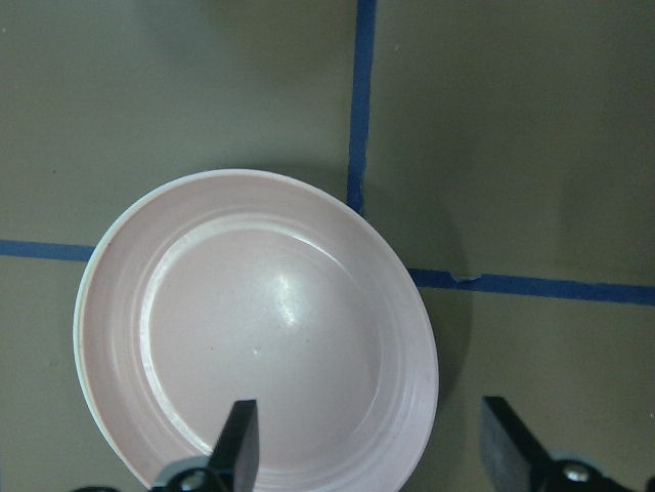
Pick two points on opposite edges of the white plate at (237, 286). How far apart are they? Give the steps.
Actual size ≈ 20.2 cm
Opposite edges: (74, 331), (431, 331)
Size in the image = 431 − 74 = 357 px
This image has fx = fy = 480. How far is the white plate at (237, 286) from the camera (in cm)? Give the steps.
Depth = focal length × actual size / size in the image = 480 × 20.2 / 357 = 27.2 cm
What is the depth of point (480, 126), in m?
0.252
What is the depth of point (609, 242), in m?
0.253
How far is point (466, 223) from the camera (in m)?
0.262
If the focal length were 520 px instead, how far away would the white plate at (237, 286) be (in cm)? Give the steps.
Depth = focal length × actual size / size in the image = 520 × 20.2 / 357 = 29.4 cm
